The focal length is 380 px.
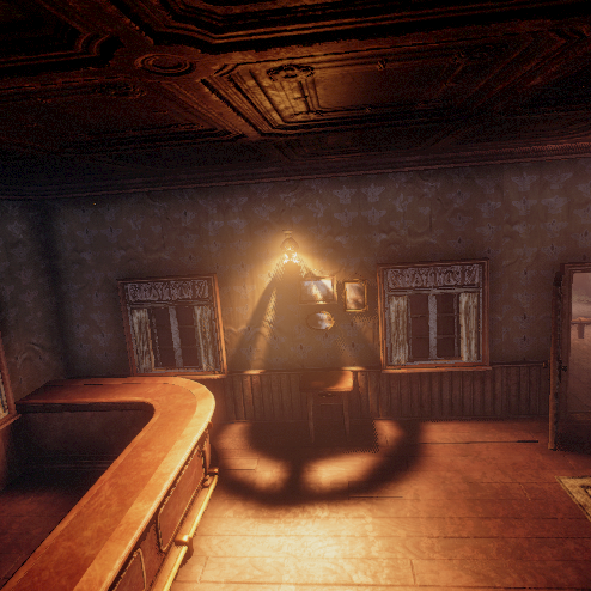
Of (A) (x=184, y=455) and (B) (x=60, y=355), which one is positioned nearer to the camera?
(A) (x=184, y=455)

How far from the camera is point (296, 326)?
19.6 ft

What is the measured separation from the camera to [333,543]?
406cm

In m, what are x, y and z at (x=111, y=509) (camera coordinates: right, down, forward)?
(-1.54, 1.77, 3.43)

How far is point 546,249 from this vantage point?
5.27m

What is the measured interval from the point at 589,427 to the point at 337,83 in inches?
240

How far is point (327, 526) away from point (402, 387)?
238 cm

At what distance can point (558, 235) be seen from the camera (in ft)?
17.1

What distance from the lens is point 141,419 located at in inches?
211

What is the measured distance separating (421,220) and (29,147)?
457 centimetres

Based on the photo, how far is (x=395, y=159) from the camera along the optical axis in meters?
5.13

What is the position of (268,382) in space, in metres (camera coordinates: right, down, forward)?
(-0.41, 1.34, 6.19)

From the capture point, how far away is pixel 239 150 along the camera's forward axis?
3.64 metres

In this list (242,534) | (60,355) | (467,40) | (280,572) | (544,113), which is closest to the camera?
(467,40)

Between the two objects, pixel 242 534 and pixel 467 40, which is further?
pixel 242 534

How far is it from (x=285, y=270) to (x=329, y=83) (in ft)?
13.3

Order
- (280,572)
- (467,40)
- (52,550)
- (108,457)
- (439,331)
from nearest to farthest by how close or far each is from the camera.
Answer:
(467,40) → (52,550) → (280,572) → (108,457) → (439,331)

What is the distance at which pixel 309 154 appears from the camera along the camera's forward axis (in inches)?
169

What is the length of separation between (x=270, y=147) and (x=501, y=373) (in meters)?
4.71

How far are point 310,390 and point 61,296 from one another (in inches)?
168

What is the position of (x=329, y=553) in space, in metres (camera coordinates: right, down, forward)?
(0.34, 2.50, 3.96)

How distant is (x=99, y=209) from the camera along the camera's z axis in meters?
5.89

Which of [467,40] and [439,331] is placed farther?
[439,331]
